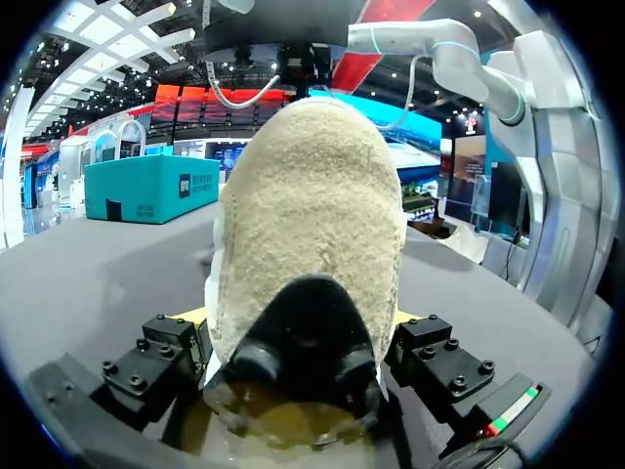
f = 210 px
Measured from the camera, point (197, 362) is 6.5 centimetres away.
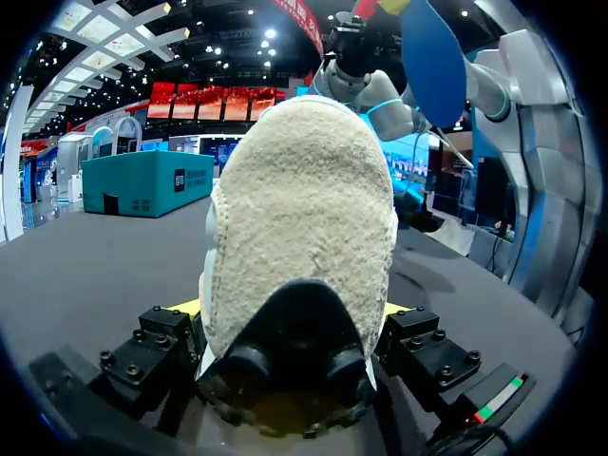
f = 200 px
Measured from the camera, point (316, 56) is 394.0 centimetres away.
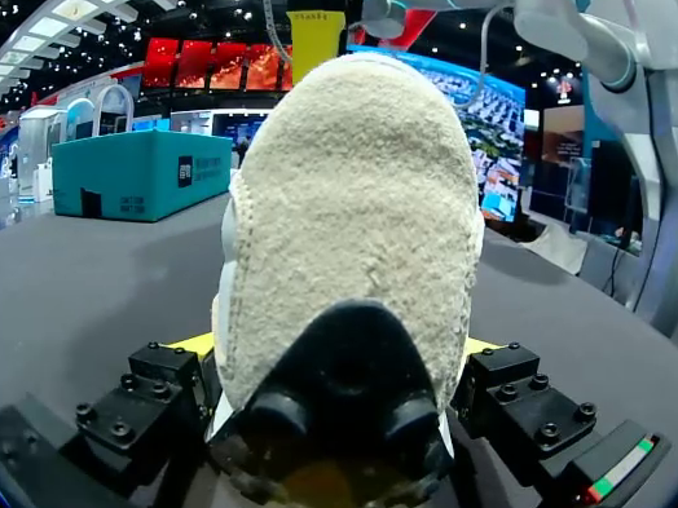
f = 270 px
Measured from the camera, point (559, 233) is 159.0 centimetres away.
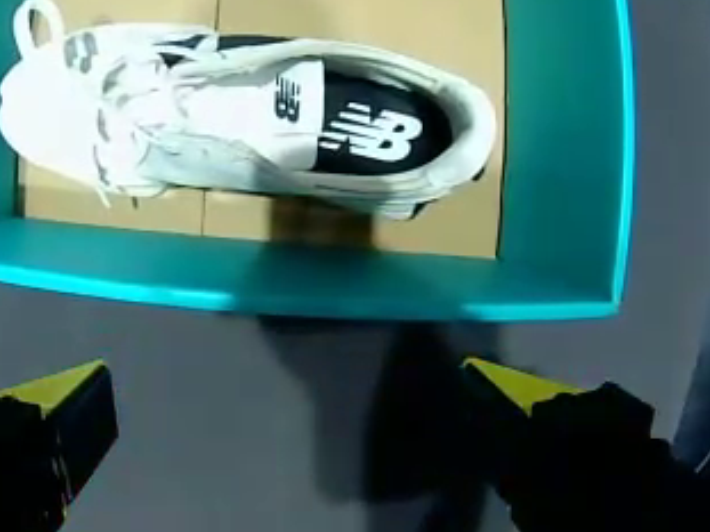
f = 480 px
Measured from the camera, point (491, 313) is 20.5 centimetres away.
